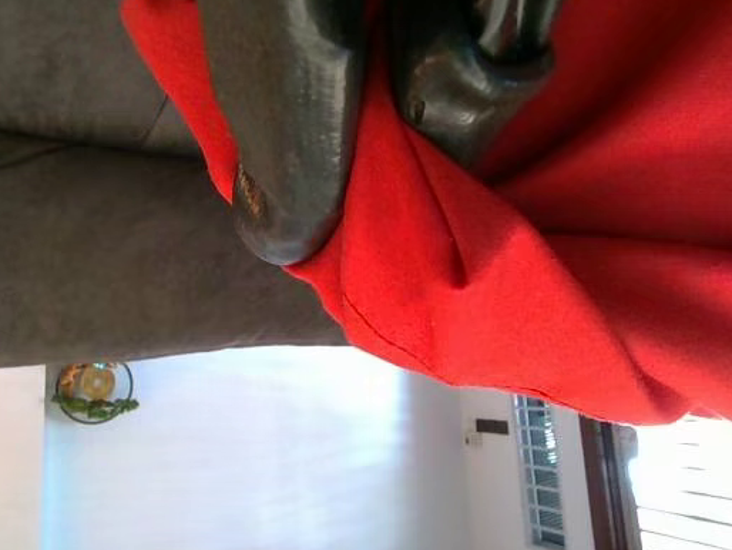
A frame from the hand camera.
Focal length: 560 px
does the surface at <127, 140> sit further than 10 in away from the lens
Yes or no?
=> Yes
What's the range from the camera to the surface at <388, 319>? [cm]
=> 7.1 cm
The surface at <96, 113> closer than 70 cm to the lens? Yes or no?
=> Yes
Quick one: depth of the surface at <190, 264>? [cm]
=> 54.2 cm
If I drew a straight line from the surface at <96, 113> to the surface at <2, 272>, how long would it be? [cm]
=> 16.5 cm
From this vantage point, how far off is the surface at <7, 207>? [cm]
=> 46.1 cm
